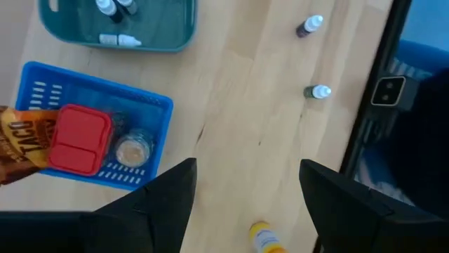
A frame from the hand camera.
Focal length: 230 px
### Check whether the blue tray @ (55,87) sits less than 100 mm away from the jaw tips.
no

